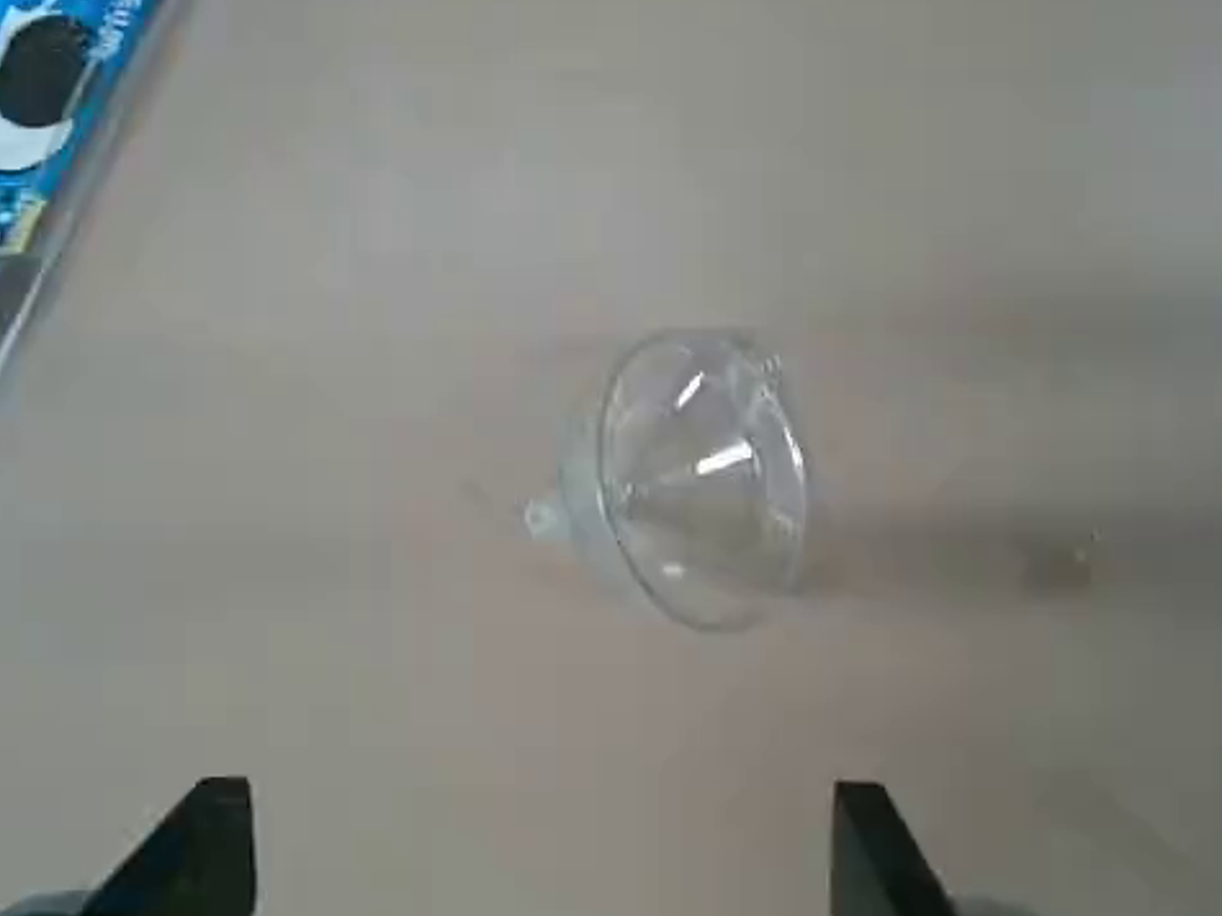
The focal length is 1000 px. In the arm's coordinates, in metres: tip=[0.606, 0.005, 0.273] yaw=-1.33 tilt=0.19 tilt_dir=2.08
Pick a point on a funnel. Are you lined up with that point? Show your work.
Funnel: pixel (680, 497)
Spot straight below the gripper: (713, 480)
Offset right in the image ≈ -0.013 m
Offset up in the image ≈ -0.008 m
Image right, in the arm's axes = (cos(yaw), sin(yaw)) = (cos(-1.33), sin(-1.33)) = (0.238, -0.971)
Image up, in the arm's axes = (-sin(yaw), cos(yaw)) = (0.971, 0.238)
Move = offset right × image right + offset up × image up = -0.013 × (0.238, -0.971) + (-0.008) × (0.971, 0.238) = (-0.011, 0.011) m
Target = tip + move = (0.606, 0.005) + (-0.011, 0.011) = (0.595, 0.016) m
Length of the move = √((-0.011)² + 0.011²) = 0.016 m
Lined up (within 0.02 m)? 0.016 < 0.02, so yes
